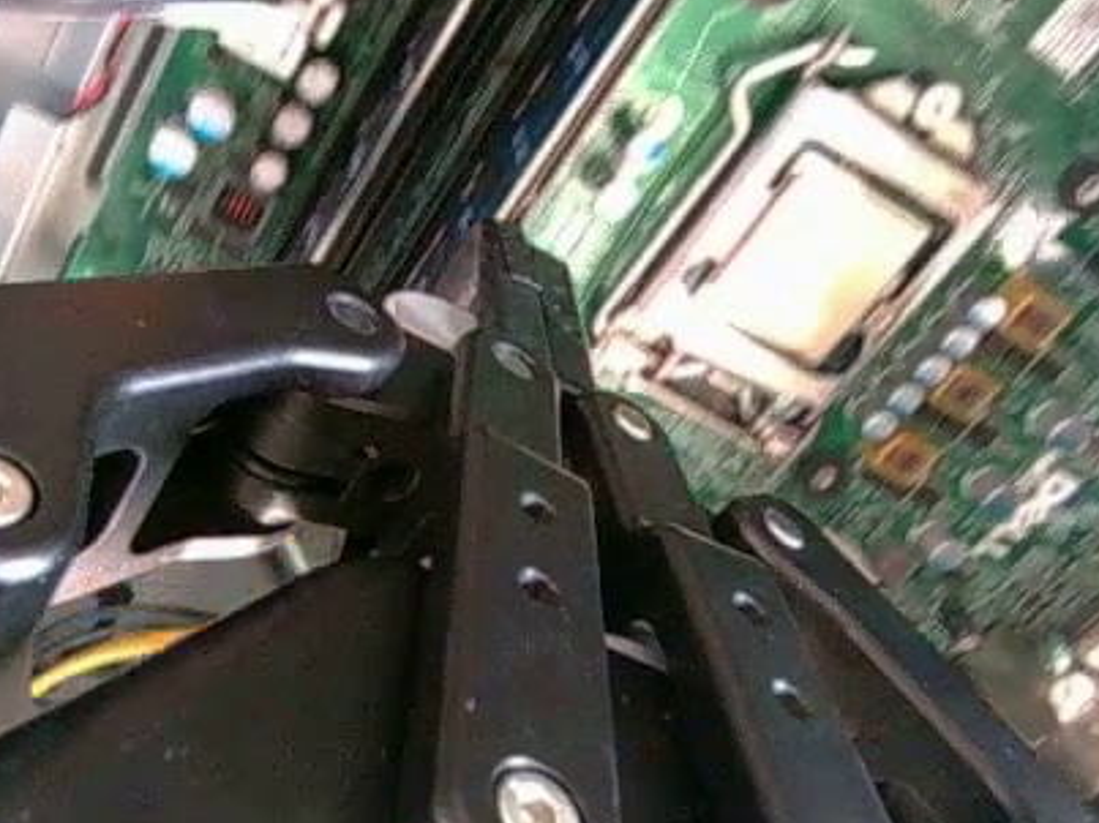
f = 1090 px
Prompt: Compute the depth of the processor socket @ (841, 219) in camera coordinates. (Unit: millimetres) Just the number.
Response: 195

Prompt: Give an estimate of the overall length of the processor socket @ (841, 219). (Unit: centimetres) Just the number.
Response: 6.7

